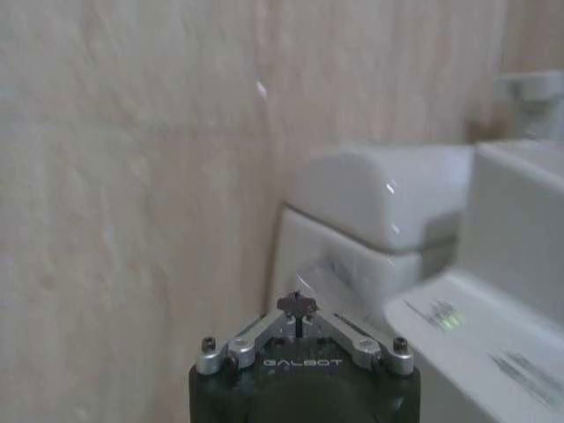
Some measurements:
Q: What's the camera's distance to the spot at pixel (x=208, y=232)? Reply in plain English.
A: That's 32.5 cm.
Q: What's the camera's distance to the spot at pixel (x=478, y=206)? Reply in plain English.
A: That's 20.4 cm.
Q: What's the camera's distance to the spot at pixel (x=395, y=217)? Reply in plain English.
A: That's 23.5 cm.
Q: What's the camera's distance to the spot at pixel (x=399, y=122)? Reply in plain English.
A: That's 52.3 cm.
